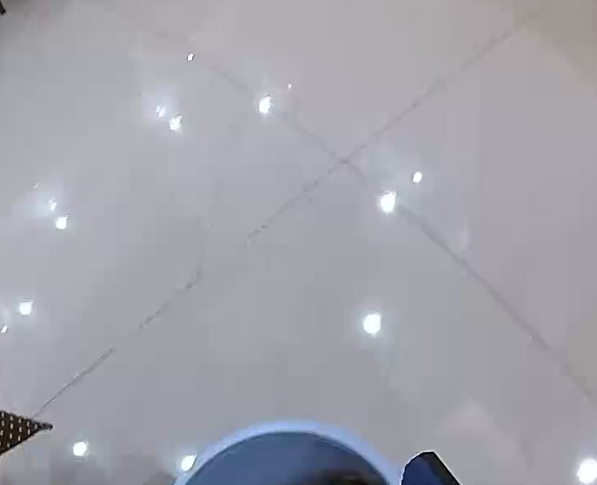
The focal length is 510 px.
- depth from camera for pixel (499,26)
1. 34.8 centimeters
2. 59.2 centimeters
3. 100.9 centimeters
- 3
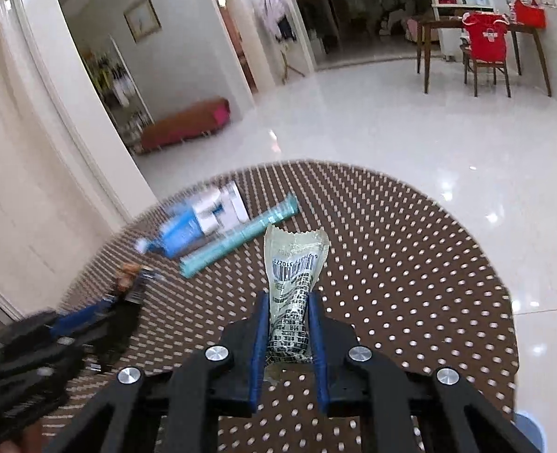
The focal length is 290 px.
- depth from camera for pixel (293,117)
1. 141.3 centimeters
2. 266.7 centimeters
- 2
